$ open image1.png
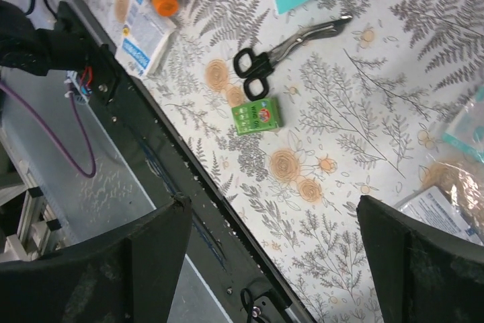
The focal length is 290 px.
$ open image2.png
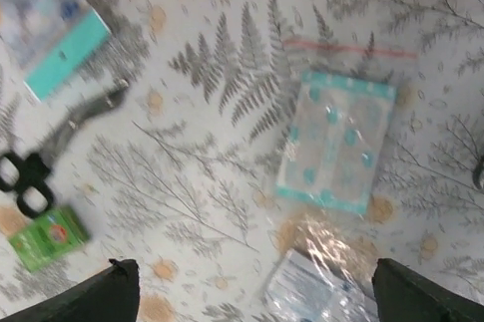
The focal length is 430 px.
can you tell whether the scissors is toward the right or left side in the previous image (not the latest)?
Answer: Right
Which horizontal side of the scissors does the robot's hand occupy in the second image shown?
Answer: Right
